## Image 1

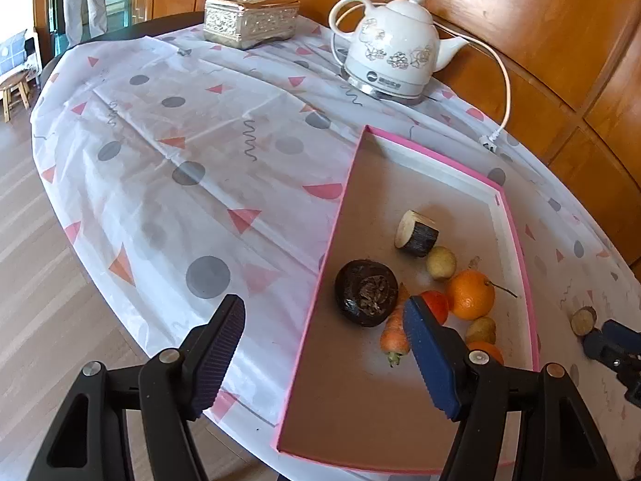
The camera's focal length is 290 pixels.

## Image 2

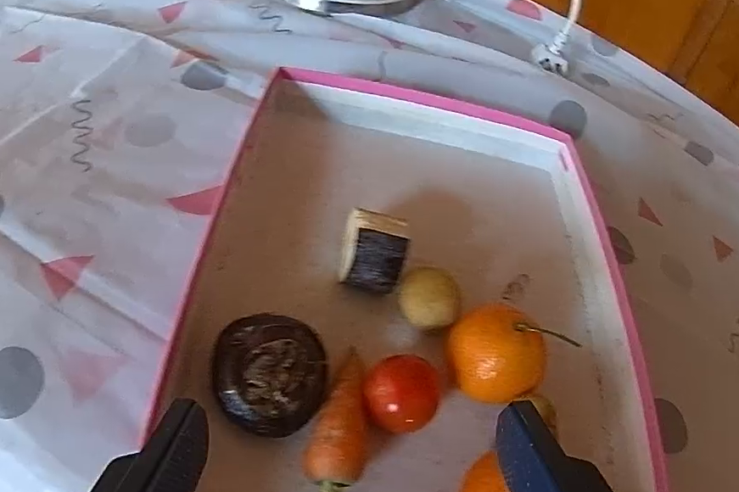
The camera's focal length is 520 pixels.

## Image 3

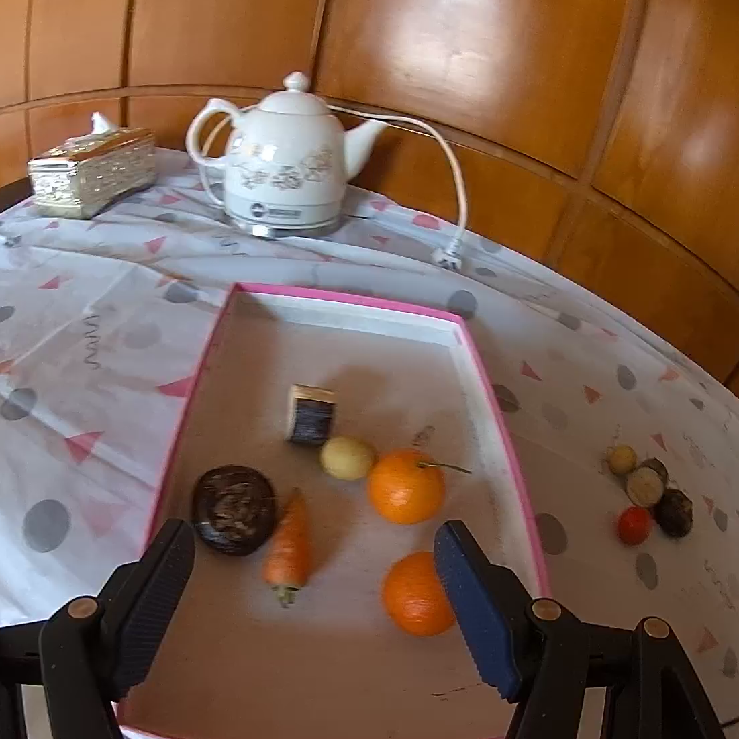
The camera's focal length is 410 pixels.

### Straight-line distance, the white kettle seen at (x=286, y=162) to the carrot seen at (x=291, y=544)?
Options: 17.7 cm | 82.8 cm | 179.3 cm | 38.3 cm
38.3 cm

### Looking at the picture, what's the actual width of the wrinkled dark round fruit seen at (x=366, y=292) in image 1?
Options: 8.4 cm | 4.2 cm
4.2 cm

